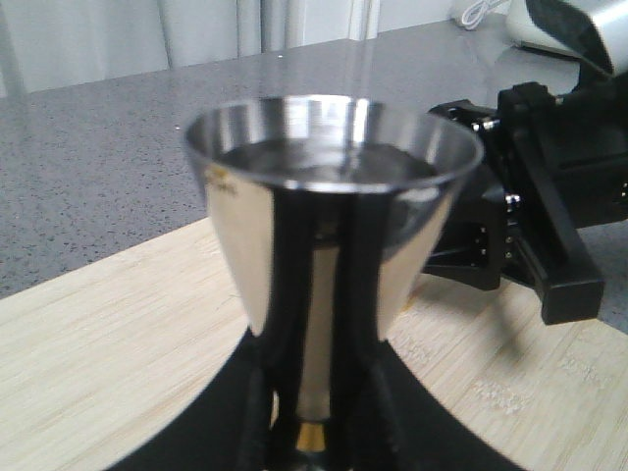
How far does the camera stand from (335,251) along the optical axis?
0.223 ft

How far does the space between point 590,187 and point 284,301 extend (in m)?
0.18

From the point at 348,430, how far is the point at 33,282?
0.25 meters

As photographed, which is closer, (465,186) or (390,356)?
(390,356)

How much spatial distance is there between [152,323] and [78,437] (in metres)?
0.06

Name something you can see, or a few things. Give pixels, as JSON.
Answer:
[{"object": "gold band", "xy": [312, 435]}]

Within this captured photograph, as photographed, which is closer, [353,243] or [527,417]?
[353,243]

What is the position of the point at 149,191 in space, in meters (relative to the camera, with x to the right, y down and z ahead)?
(-0.122, -0.018, 0.358)

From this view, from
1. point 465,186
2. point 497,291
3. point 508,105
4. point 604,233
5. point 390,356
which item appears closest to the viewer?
point 390,356

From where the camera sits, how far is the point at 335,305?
7.5 cm

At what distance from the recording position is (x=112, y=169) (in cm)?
38.2

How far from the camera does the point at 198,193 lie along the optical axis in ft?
1.18

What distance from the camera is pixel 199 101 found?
52.5 cm

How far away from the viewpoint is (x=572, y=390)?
0.692ft

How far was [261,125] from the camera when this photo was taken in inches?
3.91

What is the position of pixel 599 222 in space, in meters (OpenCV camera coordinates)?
(0.128, 0.003, 0.219)

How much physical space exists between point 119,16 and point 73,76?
84mm

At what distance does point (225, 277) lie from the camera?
0.26 meters
